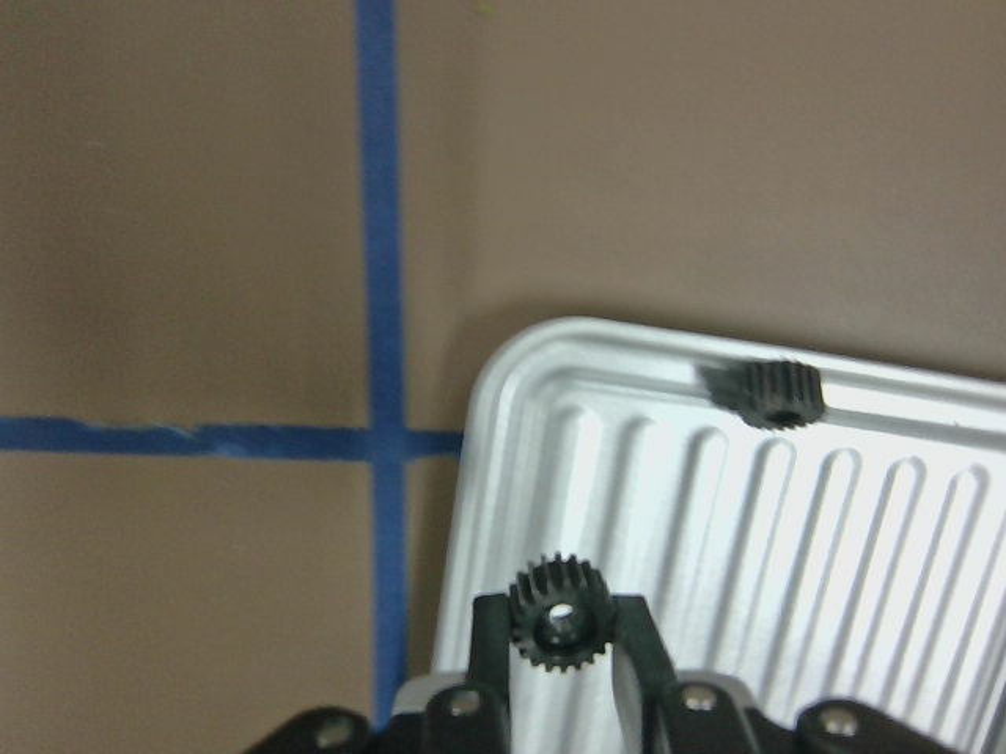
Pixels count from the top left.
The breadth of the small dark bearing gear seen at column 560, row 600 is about 0.8 inches.
